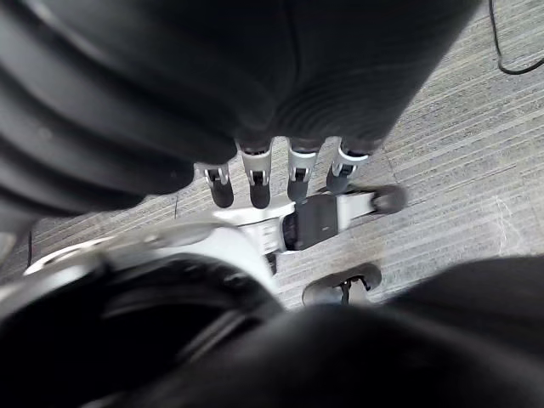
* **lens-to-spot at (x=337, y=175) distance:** 176 mm
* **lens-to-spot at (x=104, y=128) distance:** 55 mm
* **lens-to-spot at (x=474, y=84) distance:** 498 mm
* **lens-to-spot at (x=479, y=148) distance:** 509 mm
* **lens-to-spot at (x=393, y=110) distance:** 83 mm
